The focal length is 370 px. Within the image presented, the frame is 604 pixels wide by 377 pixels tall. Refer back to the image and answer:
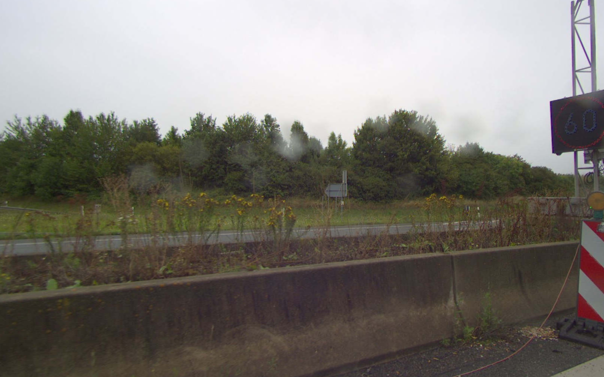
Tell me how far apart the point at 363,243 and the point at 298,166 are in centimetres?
4321

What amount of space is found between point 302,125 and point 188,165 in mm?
15825

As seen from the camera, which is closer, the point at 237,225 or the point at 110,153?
the point at 237,225

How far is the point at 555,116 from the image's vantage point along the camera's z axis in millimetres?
8014

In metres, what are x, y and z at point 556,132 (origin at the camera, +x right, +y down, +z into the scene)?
(5.52, -1.18, 8.01)

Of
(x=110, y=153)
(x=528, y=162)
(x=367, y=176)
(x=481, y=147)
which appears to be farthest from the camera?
(x=528, y=162)

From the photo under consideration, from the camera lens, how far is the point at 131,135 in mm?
51749

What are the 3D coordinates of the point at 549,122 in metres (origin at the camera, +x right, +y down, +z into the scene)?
(5.37, -1.38, 8.03)

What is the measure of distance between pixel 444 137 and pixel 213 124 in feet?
111

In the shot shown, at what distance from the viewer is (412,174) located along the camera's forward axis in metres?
45.6

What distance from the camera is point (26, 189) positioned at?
159 ft

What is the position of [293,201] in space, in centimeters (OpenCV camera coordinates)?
(-108, 146, 4322)

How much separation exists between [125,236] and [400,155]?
44.6 metres

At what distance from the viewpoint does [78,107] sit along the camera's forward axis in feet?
171

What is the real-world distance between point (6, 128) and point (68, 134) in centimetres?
924

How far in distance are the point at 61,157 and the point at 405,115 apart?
150ft

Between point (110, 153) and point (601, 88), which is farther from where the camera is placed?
point (110, 153)

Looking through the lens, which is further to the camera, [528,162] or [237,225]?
[528,162]

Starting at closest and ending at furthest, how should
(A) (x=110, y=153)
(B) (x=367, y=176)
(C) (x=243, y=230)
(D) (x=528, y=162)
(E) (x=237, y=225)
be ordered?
(E) (x=237, y=225)
(C) (x=243, y=230)
(B) (x=367, y=176)
(A) (x=110, y=153)
(D) (x=528, y=162)

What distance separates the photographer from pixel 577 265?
399 cm

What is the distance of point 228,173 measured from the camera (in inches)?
1789

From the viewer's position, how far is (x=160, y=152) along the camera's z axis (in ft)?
155

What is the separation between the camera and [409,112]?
157ft
